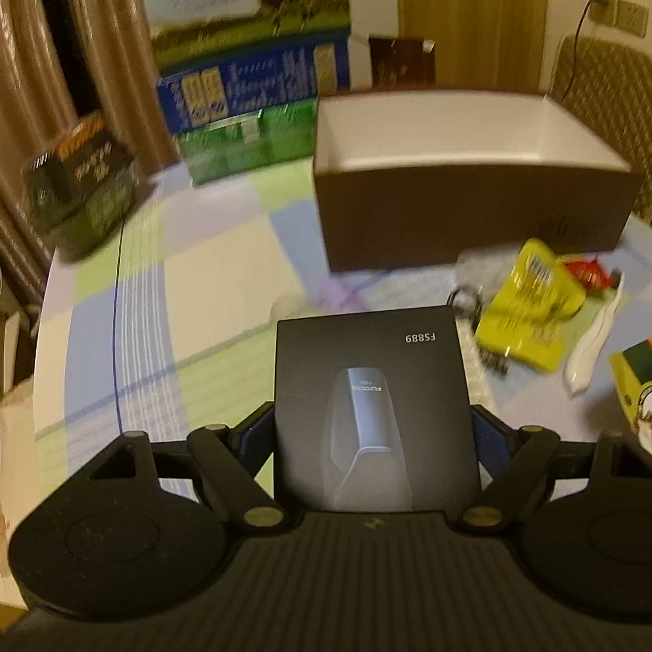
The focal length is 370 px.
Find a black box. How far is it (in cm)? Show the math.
Location: (374, 426)
Edges: (275, 417), (470, 411)
Span in pixels = √((470 − 275)² + (417 − 411)²) = 195 px
True span ≈ 7.4 cm
Depth = focal length × true span / span in pixels = 370 × 7.4 / 195 = 14.0 cm
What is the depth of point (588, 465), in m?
0.082
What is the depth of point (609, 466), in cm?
6.9
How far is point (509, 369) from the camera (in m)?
0.300
